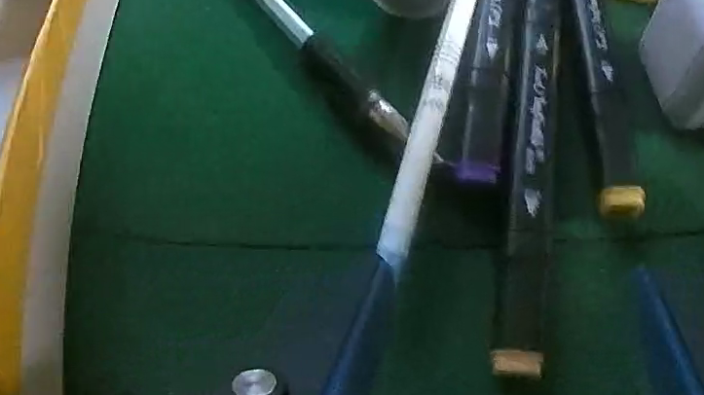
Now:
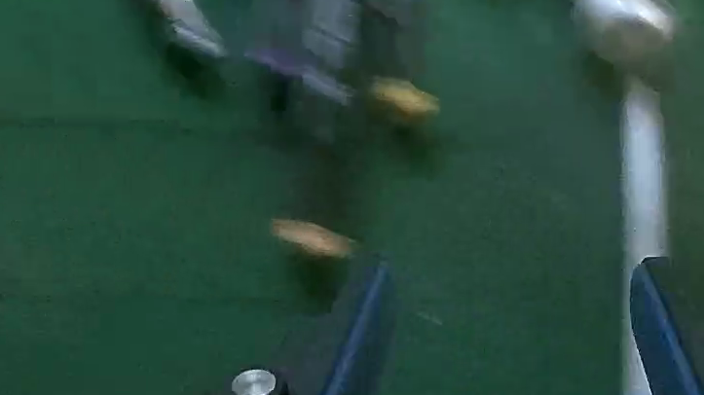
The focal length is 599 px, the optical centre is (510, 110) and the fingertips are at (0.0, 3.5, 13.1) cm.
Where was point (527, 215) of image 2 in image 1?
out of view
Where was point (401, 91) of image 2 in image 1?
[605, 185]
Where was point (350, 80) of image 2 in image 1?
[548, 177]
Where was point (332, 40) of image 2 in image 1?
[525, 136]
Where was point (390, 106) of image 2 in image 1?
[596, 201]
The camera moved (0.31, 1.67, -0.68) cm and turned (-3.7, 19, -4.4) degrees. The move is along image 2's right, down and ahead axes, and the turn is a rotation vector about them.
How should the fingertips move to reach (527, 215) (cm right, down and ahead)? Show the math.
In image 1: out of view, so can't triangulate
Depth ≈ 19.1 cm
Right of the camera = (x − centre x) × depth ÷ focal length = (527 − 510) × 19.1 ÷ 599 = 0.5 cm
Down from the camera = (y − centre y) × depth ÷ focal length = (215 − 110) × 19.1 ÷ 599 = 3.3 cm
Offset = (right, down, depth) − fingertips = (0.5, 3.3, 19.1) − (0.0, 3.5, 13.1) = (0.5, -0.2, 6.0) cm
Between the fingers? no
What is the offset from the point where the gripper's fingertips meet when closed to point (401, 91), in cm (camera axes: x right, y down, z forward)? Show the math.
In image 1: (605, 185)
Lens distortion: small
Without the rotation = (605, 185) rotated by (3.7, -19, 4.4) degrees = (400, 145)
Parallax in y = 145 − 91 = 54 px
Pixels from centre = 145 − 110 = 35 px
Depth = (focal length × move down − pixels from centre × move ahead) ÷ parallax = (599 × 1.67 − 35 × (-0.68)) ÷ 54 = (1000.33 − (-23.8)) ÷ 54 = 1024.13 ÷ 54 = 19.0 cm
Right of the camera = (x − centre x) × depth ÷ focal length = (401 − 510) × 19.0 ÷ 599 = -3.5 cm
Down from the camera = (y − centre y) × depth ÷ focal length = (91 − 110) × 19.0 ÷ 599 = -0.6 cm
Offset = (right, down, depth) − fingertips = (-3.5, -0.6, 19.0) − (0.0, 3.5, 13.1) = (-3.5, -4.1, 5.9) cm
Between the fingers? no
